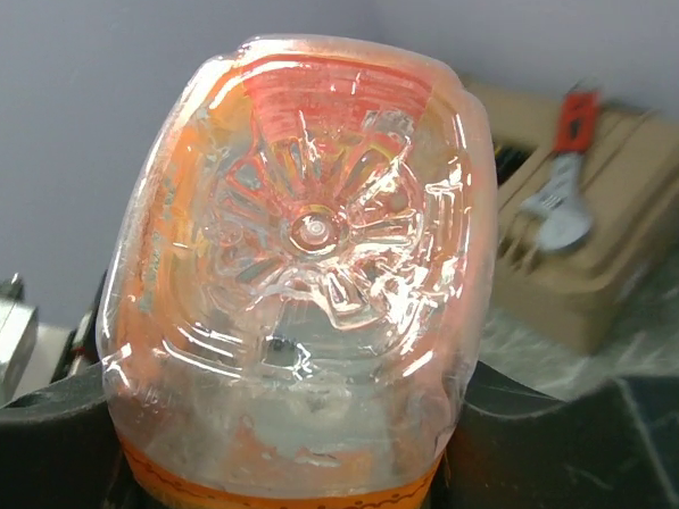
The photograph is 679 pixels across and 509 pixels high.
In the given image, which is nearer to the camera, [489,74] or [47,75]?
[47,75]

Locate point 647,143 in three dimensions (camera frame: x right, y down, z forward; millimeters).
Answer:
(317, -114, 515)

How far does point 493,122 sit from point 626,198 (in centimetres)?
19.3

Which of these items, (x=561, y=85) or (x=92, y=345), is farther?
(x=561, y=85)

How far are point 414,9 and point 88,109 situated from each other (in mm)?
492

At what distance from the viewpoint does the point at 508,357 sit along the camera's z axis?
25.62 inches

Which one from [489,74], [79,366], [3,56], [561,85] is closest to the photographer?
[79,366]

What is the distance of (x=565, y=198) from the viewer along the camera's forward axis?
0.486 metres

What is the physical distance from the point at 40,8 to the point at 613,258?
2.150ft

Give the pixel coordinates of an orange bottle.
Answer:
(308,274)

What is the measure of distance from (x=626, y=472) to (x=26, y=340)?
27.5 cm

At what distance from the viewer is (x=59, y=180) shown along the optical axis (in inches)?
24.02

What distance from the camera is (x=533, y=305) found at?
1.936 ft

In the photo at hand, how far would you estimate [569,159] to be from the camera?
0.518m

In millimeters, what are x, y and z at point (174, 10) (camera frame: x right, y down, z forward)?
(-211, -312, 616)

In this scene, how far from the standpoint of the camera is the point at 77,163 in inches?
24.25

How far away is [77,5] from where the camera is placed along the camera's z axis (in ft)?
1.796

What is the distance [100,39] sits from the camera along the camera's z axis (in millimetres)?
577
